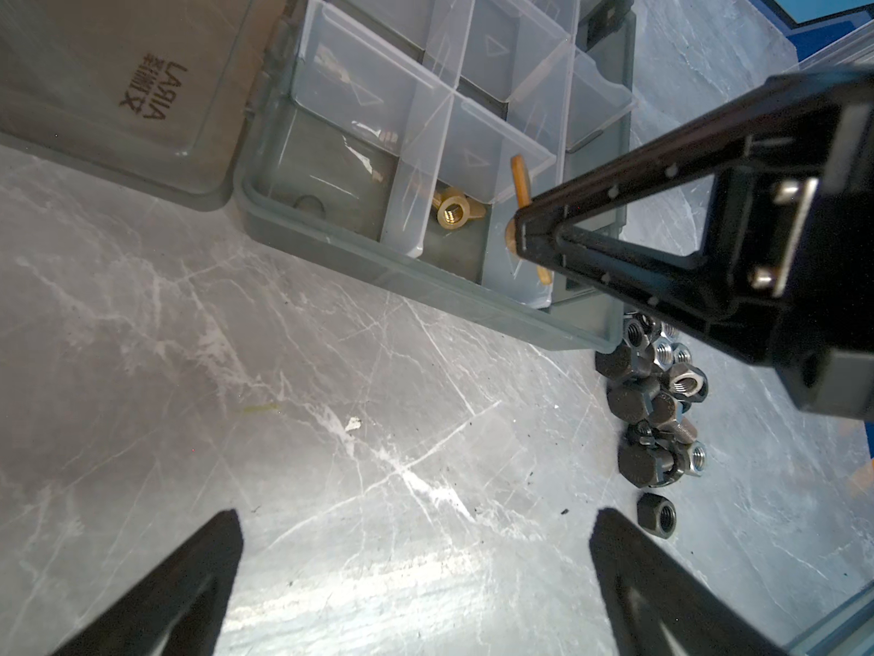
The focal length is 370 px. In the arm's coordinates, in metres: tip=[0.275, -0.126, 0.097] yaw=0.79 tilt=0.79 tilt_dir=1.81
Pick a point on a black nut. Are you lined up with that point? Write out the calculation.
Black nut: pixel (655, 511)
Where the gripper would land if lowered vertically: (329, 472)
Error right in the picture ≈ 0.223 m
Error up in the picture ≈ -0.043 m
Picture right, in the arm's axes = (cos(yaw), sin(yaw)) = (cos(0.79), sin(0.79)) = (0.704, 0.710)
Picture up, in the arm's axes = (-sin(yaw), cos(yaw)) = (-0.710, 0.704)
Move = error right × picture right + error up × picture up = 0.223 × (0.704, 0.710) + (-0.043) × (-0.710, 0.704) = (0.188, 0.128) m
New position = tip + move = (0.275, -0.126) + (0.188, 0.128) = (0.463, 0.002) m
Distance to move = √(0.188² + 0.128²) = 0.227 m
Lined up (within 0.02 m)? 0.227 ≥ 0.02, so no
